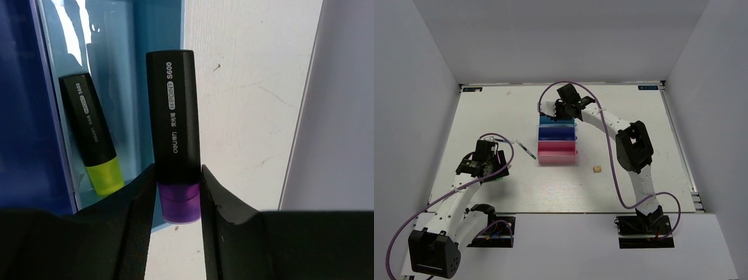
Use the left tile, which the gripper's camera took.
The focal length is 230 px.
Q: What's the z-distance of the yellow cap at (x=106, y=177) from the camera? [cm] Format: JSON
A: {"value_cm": 20.0}
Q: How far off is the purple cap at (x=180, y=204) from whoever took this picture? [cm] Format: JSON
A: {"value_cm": 13.9}
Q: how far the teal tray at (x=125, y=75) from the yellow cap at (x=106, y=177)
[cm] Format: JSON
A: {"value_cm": 9.0}
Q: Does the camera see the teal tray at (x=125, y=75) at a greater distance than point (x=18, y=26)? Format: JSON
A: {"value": true}
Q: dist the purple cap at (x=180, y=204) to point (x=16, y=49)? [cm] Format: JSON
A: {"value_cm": 14.7}
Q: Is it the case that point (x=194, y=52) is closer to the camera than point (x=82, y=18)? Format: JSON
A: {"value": false}
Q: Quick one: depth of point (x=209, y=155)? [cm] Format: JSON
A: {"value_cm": 28.5}
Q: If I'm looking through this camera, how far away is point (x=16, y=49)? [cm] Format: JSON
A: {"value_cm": 15.2}
